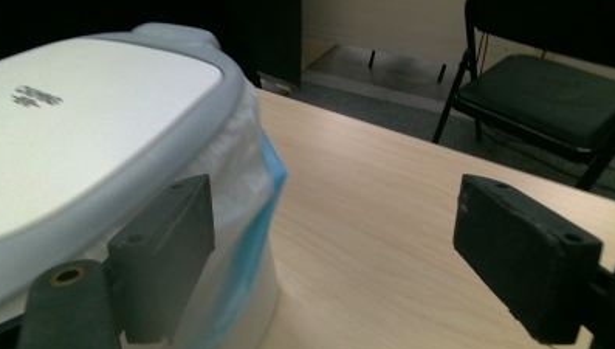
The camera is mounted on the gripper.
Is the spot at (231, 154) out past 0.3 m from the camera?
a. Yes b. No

b

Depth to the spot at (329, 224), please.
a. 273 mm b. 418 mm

b

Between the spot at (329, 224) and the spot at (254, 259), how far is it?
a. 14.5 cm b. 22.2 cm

b

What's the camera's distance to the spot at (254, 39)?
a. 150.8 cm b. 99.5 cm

a

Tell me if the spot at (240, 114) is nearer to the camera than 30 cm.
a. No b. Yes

b

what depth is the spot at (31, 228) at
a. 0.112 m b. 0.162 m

a

